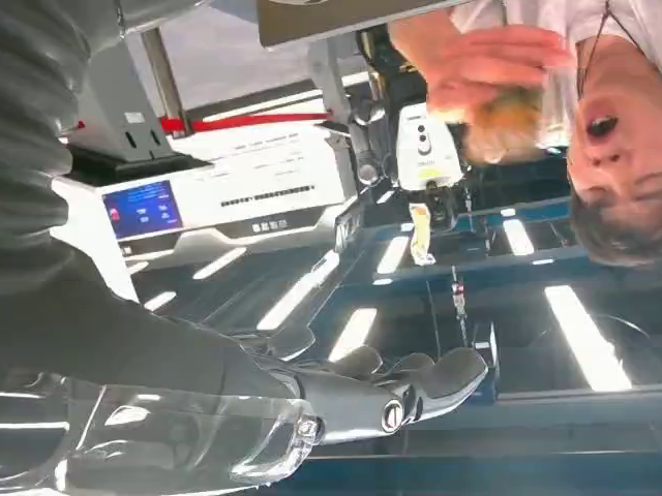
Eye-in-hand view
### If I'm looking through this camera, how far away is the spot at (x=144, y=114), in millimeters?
Approx. 1380 millimeters

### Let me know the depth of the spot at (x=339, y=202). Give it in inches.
Approx. 305.0 inches

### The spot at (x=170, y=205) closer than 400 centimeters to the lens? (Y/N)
N

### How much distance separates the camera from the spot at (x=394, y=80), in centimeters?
Approx. 198.5 centimeters

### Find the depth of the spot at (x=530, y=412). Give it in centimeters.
Approx. 218.8 centimeters

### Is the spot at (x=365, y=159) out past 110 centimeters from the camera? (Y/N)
Y

